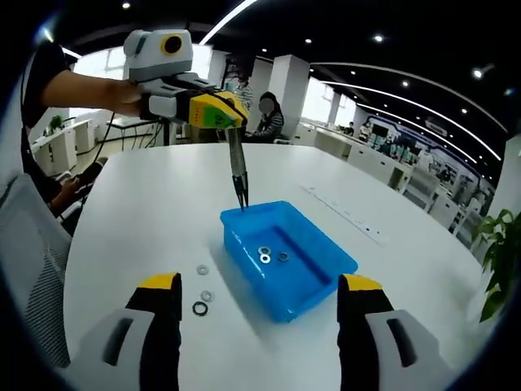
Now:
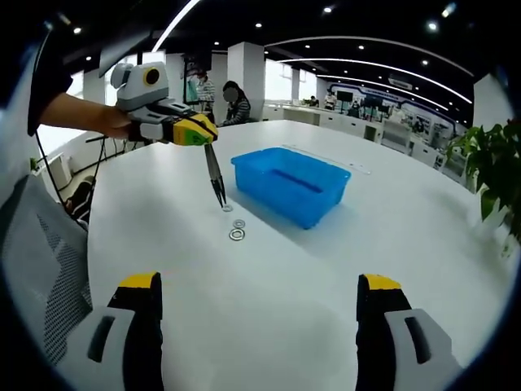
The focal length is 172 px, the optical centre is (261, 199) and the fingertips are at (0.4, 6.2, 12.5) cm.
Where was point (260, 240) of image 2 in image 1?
[221, 324]
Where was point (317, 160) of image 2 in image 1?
[323, 234]
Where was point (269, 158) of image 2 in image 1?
[271, 213]
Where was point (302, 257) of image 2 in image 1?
[263, 360]
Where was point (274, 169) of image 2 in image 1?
[275, 227]
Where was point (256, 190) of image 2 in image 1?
[240, 257]
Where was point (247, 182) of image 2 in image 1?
[232, 245]
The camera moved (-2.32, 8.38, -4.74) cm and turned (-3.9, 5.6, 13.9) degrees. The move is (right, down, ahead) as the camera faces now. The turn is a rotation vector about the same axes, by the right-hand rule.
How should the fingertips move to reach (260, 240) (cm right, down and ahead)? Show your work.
In image 1: (221, 324)
Lens distortion: too large to triangulate
Estimated depth ≈ 19.9 cm
Right of the camera ≈ -0.2 cm
Down from the camera ≈ 4.9 cm
From the fingertips = (right, down, depth) - fingertips = (-0.2, 4.9, 19.9) - (0.4, 6.2, 12.5) = (-0.6, -1.3, 7.4) cm
Between the fingers? no
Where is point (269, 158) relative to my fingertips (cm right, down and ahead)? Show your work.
In image 1: (271, 213)
Lens distortion: small
With the camera's turn undone = (271, 213) rotated by (3.9, -5.6, -13.9) degrees = (256, 201)
Disparity in y = 201 - 158 = 43 px
Pixels from centre = 201 - 199 = 2 px
Depth = (focal length × move down - pixels from centre × move ahead) / disparity = (172 × 8.38 - 2 × (-4.74)) / 43 = (1441.36 - (-9.48)) / 43 = 1450.84 / 43 = 33.7 cm
Right of the camera ≈ 1.7 cm
Down from the camera ≈ -8.2 cm
From the fingertips = (right, down, depth) - fingertips = (1.7, -8.2, 33.7) - (0.4, 6.2, 12.5) = (1.3, -14.4, 21.2) cm
Between the fingers? no
